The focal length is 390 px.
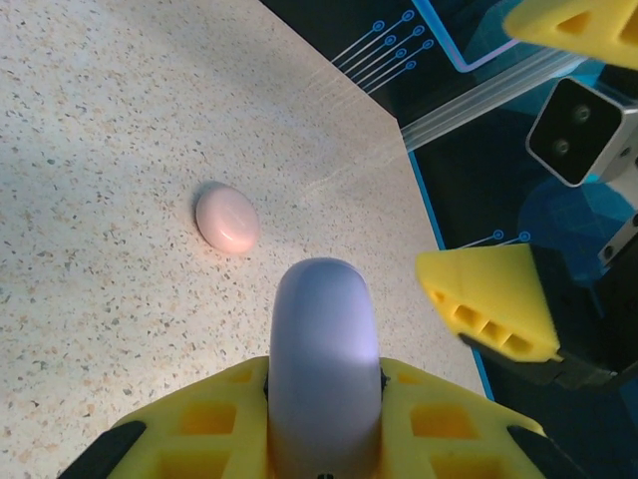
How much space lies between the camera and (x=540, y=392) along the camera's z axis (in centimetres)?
61.6

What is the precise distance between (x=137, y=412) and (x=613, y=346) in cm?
16.7

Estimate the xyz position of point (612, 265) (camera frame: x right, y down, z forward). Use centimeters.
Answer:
(12.4, 1.1, 16.3)

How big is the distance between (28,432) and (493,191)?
2.379 ft

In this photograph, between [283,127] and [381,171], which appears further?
[381,171]

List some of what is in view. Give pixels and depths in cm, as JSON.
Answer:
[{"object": "pink case", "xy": [227, 218], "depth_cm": 26.1}]

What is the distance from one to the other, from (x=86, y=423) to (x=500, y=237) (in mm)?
678

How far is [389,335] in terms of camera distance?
42.3 cm

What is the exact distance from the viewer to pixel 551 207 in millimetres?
648

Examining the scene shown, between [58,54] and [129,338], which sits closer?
[129,338]

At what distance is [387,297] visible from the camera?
1.485ft

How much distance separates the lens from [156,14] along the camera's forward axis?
309 mm

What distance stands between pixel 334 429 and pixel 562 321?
136 millimetres

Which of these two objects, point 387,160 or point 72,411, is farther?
point 387,160

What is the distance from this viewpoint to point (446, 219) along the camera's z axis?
29.73 inches

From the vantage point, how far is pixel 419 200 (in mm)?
695

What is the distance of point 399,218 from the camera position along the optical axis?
58.0 centimetres

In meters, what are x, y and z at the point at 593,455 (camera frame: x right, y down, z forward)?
(0.404, 0.318, 0.565)
